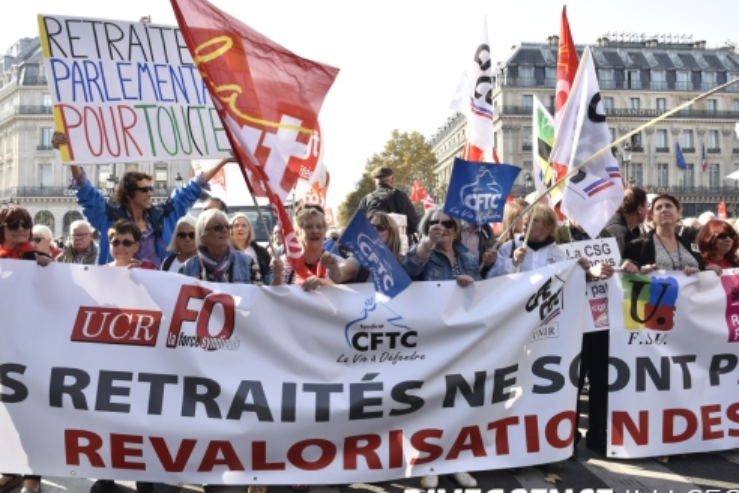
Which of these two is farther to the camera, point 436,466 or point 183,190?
point 183,190

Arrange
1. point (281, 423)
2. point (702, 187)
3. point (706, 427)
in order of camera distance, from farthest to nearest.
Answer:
1. point (702, 187)
2. point (706, 427)
3. point (281, 423)

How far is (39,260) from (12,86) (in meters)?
82.4

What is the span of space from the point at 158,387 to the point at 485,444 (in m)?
2.11

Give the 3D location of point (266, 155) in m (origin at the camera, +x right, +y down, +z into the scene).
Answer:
(-0.63, -0.56, 4.54)

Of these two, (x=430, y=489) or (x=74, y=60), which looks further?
(x=74, y=60)

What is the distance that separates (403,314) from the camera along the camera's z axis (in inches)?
190

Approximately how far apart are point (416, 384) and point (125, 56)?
3459mm

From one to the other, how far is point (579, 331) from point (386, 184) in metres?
4.11

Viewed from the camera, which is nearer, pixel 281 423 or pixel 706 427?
pixel 281 423

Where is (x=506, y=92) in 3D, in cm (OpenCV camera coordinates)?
(1447, -1624, 7885)

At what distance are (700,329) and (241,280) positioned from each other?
3.34 m

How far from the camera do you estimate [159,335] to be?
15.0 feet

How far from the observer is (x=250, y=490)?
4569 mm

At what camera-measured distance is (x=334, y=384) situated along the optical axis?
4.68 meters

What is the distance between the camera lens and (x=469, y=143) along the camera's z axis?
8.14m

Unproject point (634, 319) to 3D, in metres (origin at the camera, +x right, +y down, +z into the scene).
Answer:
(1.89, 0.52, 5.41)

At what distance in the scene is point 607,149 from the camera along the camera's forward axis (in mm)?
5462

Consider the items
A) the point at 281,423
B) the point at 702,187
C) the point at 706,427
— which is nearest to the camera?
the point at 281,423

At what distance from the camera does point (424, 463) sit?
4.73m

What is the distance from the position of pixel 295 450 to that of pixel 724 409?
3138 millimetres

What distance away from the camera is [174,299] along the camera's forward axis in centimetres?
463

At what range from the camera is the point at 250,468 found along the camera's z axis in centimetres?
453
